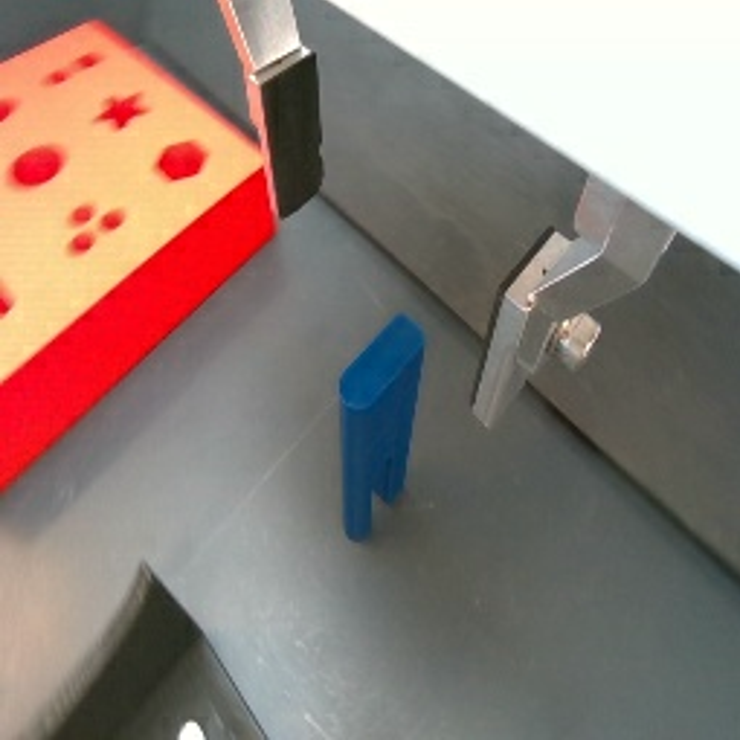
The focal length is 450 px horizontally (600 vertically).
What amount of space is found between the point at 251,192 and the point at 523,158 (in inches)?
7.04

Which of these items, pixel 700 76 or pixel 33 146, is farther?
pixel 33 146

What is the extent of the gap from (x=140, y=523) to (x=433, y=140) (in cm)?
25.6

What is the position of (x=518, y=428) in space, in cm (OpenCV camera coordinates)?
(9.1, 2.7, 27.9)

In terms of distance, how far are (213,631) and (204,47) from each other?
0.387 meters

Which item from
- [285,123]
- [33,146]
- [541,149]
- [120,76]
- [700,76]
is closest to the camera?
[700,76]

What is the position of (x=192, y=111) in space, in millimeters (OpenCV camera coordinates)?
(-131, -144, 330)

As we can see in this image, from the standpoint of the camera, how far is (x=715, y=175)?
0.209ft

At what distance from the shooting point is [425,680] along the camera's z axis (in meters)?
0.216

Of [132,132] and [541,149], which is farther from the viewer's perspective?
[132,132]

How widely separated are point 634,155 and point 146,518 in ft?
0.837

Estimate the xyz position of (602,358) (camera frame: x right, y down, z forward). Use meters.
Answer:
(0.135, -0.005, 0.263)

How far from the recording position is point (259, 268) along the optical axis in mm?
331

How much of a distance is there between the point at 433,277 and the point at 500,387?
189 mm

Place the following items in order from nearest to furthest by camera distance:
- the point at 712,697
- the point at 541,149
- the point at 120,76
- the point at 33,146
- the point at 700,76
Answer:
the point at 700,76, the point at 712,697, the point at 541,149, the point at 33,146, the point at 120,76

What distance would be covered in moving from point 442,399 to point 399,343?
11.7cm

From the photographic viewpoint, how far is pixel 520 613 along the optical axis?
231 millimetres

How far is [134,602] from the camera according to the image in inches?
6.30

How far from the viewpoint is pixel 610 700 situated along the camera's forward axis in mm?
215

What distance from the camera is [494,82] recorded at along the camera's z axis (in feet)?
0.272

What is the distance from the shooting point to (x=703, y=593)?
9.39 inches

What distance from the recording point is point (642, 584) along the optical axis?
239mm
